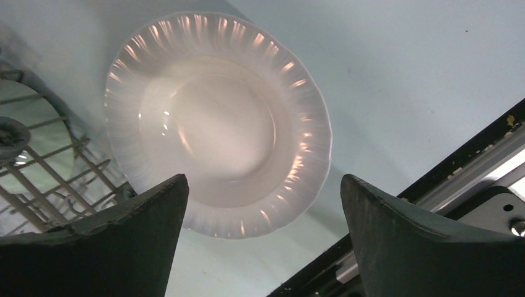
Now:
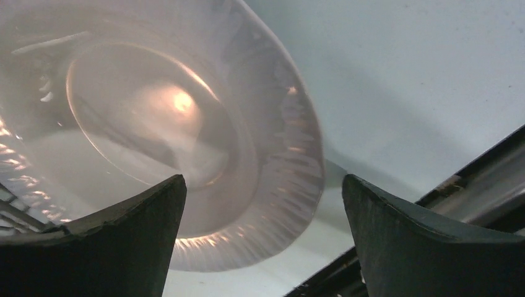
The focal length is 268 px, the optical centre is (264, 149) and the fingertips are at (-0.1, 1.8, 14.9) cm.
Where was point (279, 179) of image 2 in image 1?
[290, 176]
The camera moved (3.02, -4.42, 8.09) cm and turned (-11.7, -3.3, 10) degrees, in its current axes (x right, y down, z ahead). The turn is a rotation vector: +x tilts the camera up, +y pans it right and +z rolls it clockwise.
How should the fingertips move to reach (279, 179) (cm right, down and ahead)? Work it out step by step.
Same point in image 1: (290, 176)
Lens distortion: small
With the camera's turn undone = (290, 176) rotated by (11.7, 3.3, -10) degrees = (305, 115)
Parallax in y = 115 - 179 = -64 px
Pixels from centre = 115 - 149 = -34 px
Depth = (focal length * move down - pixels from centre * move ahead) / parallax = (268 * (-4.42) - (-34) * 8.09) / (-64) = (-1184.56 - (-275.06)) / (-64) = -909.5 / (-64) = 14.2 cm
Right of the camera = (x - centre x) * depth / focal length = (279 - 264) * 14.2 / 268 = 0.8 cm
Down from the camera = (y - centre y) * depth / focal length = (179 - 149) * 14.2 / 268 = 1.6 cm
Offset = (right, down, depth) - fingertips = (0.8, 1.6, 14.2) - (-0.1, 1.8, 14.9) = (0.9, -0.2, -0.7) cm
Between the fingers? yes
